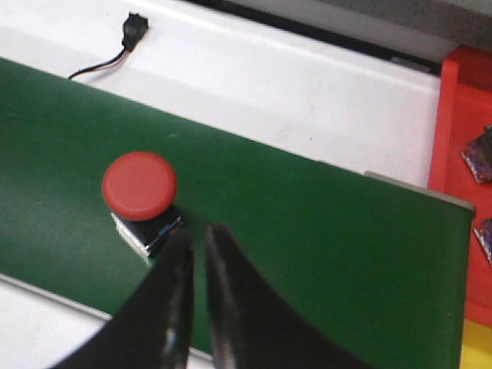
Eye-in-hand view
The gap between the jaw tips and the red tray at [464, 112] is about 39.3 cm.
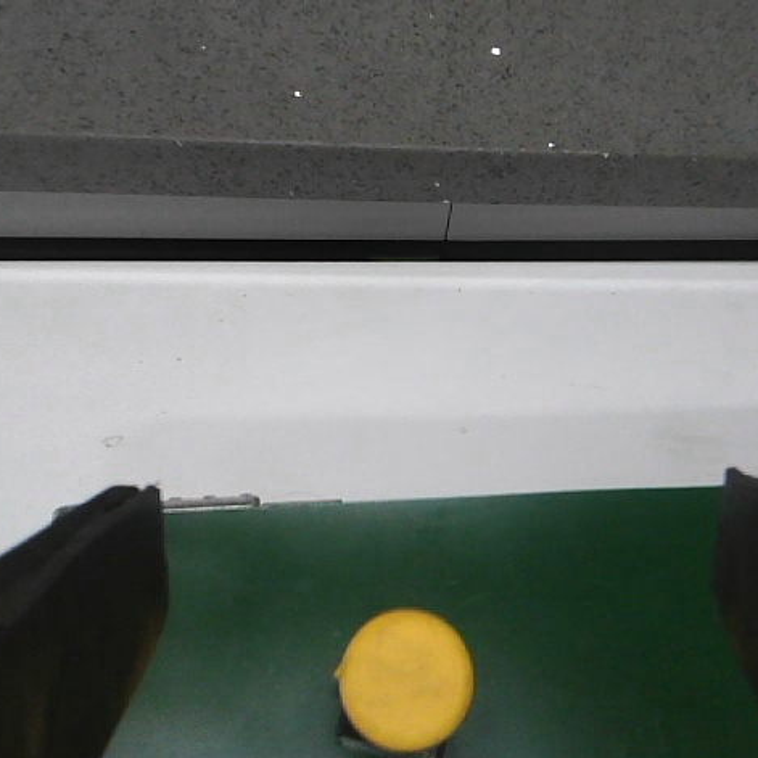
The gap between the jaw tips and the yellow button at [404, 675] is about 12.0 cm.
